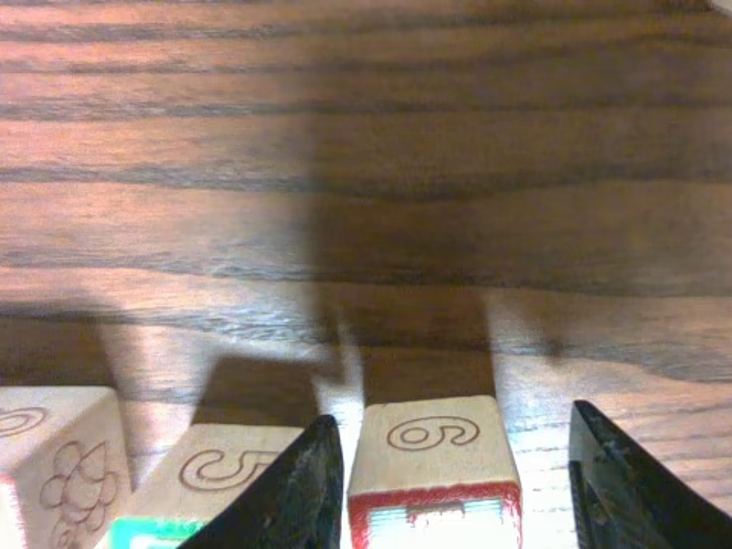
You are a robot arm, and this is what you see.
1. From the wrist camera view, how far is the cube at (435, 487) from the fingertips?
I estimate 1.2 cm.
